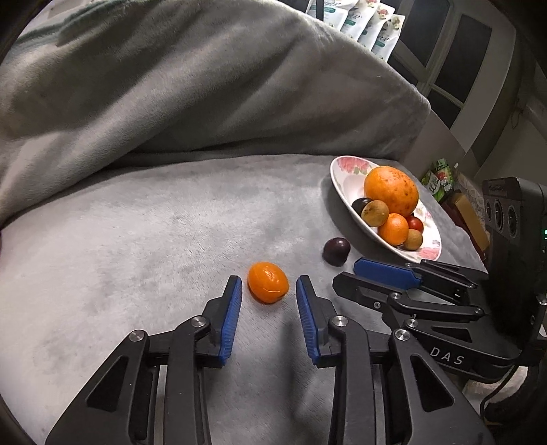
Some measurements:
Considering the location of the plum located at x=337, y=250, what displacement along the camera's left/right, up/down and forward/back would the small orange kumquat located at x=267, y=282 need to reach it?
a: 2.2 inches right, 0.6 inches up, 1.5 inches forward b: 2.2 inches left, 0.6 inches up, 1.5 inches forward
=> a
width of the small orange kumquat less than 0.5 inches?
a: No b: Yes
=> a
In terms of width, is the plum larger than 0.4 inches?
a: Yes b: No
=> a
